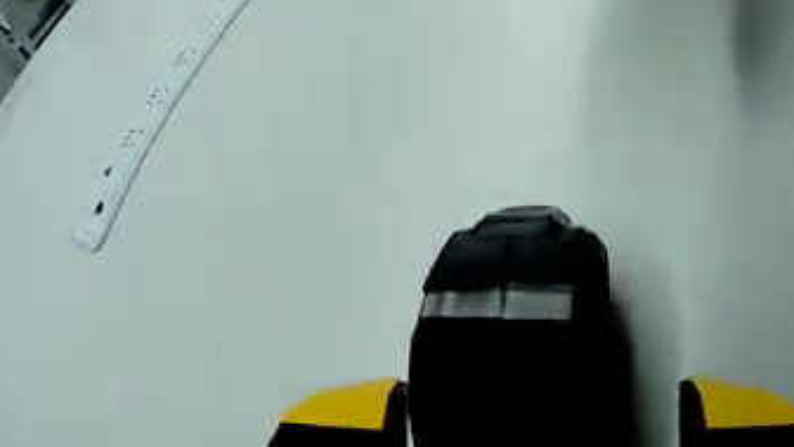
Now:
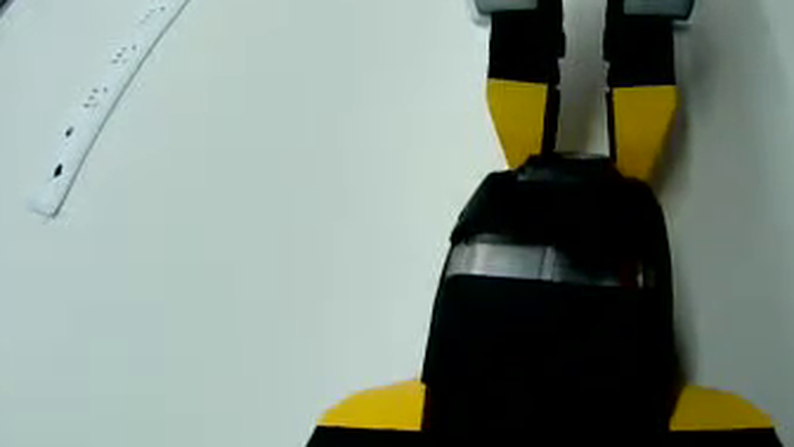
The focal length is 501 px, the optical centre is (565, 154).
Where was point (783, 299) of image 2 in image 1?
out of view
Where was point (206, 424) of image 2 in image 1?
[253, 428]
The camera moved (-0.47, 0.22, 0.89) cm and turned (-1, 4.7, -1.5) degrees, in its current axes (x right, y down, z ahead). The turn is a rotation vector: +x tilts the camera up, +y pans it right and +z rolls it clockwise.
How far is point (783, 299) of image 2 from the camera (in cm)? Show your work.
Same point in image 1: out of view, so can't triangulate
Estimated depth ≈ 16.2 cm
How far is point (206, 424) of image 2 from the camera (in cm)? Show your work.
Same point in image 1: (253, 428)
Lens distortion: too large to triangulate
Estimated depth ≈ 12.9 cm
